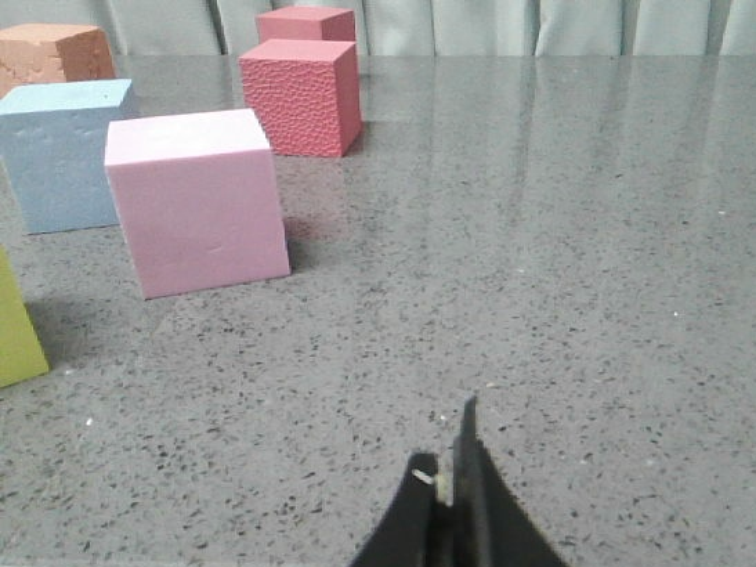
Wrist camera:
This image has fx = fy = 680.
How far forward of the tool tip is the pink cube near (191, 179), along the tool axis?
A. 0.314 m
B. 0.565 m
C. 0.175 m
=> C.
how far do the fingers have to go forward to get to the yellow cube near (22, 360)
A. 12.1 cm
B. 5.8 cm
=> A.
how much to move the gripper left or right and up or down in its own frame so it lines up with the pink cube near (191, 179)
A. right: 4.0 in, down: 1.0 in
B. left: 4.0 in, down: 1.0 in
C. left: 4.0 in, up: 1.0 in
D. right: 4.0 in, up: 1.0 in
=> C.
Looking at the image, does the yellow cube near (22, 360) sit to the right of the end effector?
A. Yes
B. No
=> B.
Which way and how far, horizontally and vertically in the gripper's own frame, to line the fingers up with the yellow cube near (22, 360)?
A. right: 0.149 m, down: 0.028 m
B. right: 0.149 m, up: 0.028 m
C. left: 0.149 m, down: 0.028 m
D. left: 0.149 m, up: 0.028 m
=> C.
